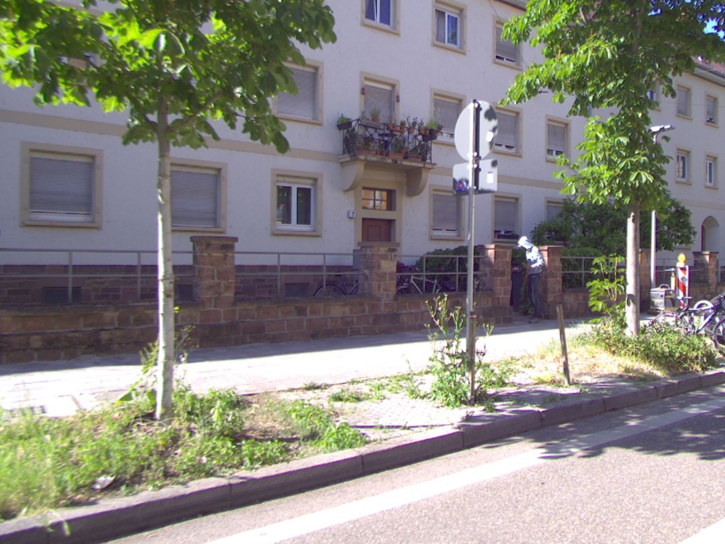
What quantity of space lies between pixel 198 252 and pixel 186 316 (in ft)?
3.05

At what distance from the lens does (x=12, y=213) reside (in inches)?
518

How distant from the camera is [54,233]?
13550 mm

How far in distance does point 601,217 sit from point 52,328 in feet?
53.9

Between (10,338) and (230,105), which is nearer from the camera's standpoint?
(230,105)

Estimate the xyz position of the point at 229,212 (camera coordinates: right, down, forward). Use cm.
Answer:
(-330, -145, 1551)

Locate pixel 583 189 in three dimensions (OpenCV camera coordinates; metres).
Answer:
(3.34, -1.19, 8.72)

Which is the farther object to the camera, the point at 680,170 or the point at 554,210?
the point at 680,170

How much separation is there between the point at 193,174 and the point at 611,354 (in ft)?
36.4

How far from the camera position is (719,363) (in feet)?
25.6

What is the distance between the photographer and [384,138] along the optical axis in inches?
696

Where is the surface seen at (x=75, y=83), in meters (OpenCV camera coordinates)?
(-2.25, -1.44, 4.98)

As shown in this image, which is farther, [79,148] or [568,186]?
[79,148]

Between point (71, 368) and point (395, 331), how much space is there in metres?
5.17

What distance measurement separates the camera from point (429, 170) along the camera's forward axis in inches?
734

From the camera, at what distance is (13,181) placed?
13124 mm

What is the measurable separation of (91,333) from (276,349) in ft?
7.84

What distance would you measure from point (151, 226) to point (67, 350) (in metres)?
6.81

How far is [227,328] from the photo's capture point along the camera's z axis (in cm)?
920

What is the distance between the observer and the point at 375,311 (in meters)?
10.6

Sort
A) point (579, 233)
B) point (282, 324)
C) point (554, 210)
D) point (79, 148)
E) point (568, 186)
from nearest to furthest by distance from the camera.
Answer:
1. point (568, 186)
2. point (282, 324)
3. point (79, 148)
4. point (579, 233)
5. point (554, 210)

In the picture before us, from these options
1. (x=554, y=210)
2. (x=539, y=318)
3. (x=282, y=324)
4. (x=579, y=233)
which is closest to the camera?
(x=282, y=324)

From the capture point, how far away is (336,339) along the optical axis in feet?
32.3
